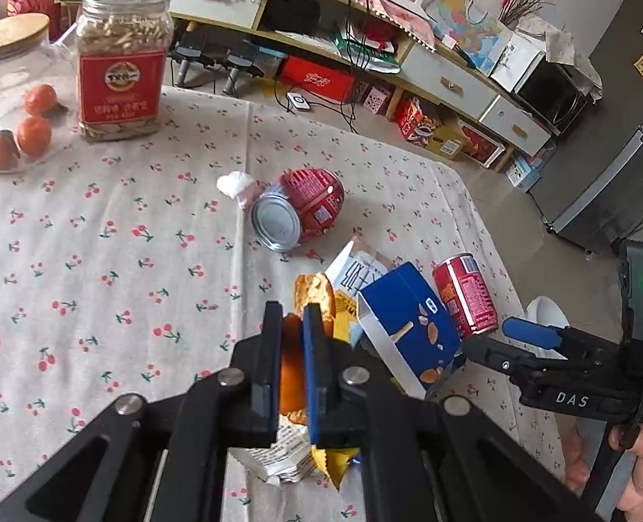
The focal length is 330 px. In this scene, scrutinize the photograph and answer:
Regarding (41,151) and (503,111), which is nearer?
(41,151)

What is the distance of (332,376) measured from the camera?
7.6cm

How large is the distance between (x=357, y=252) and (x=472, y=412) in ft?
0.720

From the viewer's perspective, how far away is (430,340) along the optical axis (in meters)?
0.239

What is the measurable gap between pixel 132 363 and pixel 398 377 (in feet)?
0.599

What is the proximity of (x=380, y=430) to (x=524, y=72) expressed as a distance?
1525 mm

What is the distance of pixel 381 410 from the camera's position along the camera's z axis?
65mm

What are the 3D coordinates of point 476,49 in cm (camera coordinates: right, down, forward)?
(72.2, -91.2, 112.1)

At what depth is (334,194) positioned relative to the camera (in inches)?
11.95

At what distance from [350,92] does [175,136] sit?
1090 millimetres

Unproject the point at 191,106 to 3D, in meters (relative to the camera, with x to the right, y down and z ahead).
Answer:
(-0.153, -0.182, 0.337)

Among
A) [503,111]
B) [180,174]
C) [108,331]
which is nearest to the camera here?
[108,331]

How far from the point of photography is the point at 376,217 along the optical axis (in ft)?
1.216

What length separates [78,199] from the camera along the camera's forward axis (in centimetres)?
21.9

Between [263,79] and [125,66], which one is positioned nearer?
[125,66]

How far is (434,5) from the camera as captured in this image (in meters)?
1.013

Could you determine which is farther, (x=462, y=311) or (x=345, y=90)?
(x=345, y=90)

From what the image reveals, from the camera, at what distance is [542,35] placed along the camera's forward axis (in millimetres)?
889

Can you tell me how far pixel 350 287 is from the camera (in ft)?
0.832

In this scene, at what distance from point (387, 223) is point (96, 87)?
1.106 ft

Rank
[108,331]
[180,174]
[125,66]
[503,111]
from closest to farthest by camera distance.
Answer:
[108,331], [125,66], [180,174], [503,111]

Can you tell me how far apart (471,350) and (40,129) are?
408 millimetres

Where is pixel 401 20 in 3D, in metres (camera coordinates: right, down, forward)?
(0.302, -0.823, 0.896)
